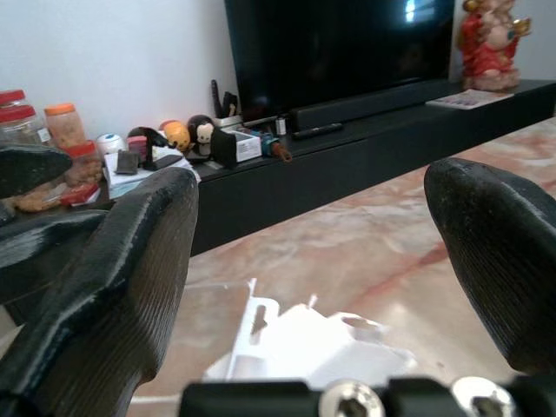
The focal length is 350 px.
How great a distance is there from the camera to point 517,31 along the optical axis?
1.48 meters

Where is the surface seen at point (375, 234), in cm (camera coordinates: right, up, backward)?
(10.0, -3.3, -35.3)

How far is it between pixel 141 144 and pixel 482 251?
3.302 feet

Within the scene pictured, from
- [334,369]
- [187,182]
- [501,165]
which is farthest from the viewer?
[501,165]

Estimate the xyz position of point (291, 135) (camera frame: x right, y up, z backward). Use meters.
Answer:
(0.055, 0.227, -1.214)

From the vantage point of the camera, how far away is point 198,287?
310 millimetres

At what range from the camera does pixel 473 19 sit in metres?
1.47

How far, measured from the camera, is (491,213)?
0.07 metres

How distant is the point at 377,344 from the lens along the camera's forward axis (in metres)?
0.20

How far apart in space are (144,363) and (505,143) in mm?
610

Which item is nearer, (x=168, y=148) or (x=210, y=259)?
(x=210, y=259)

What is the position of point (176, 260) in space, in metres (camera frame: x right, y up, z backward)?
(-0.022, -0.013, -0.078)

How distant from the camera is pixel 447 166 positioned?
89 mm

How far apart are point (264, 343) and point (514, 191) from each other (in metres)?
0.19

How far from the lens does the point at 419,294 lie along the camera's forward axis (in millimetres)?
268

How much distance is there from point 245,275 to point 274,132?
1.00 meters

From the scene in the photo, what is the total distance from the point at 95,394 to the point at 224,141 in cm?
100.2

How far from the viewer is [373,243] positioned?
339 millimetres

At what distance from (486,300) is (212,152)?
1.07 metres

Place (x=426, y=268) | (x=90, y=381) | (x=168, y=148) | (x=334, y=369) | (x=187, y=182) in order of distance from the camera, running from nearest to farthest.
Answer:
1. (x=90, y=381)
2. (x=187, y=182)
3. (x=334, y=369)
4. (x=426, y=268)
5. (x=168, y=148)

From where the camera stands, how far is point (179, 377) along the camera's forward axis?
228mm

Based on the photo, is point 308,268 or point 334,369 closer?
point 334,369

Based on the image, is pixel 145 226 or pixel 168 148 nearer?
pixel 145 226
